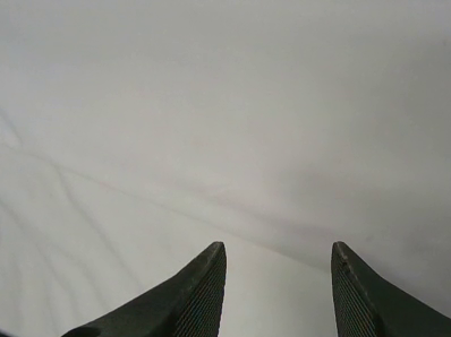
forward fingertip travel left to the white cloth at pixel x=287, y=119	6 cm.
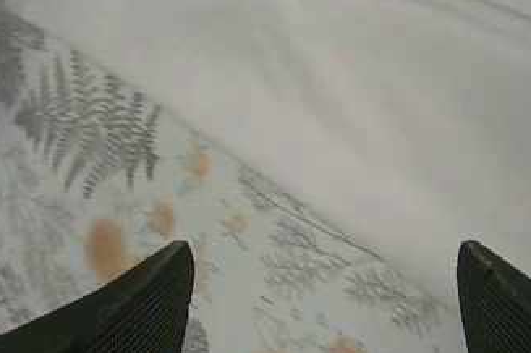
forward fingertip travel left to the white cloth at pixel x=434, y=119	11 cm.
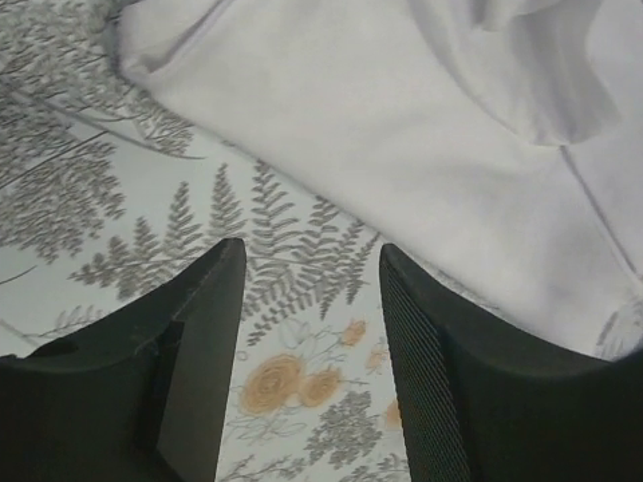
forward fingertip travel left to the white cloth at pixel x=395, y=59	12 cm.
